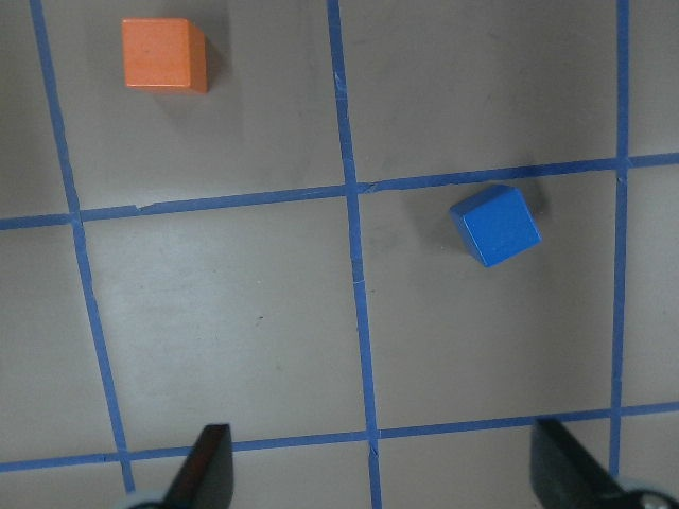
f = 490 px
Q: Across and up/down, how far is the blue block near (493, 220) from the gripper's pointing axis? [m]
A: Right by 0.106 meters / up by 0.059 meters
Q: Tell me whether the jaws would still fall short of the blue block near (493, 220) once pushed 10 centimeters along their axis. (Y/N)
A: Y
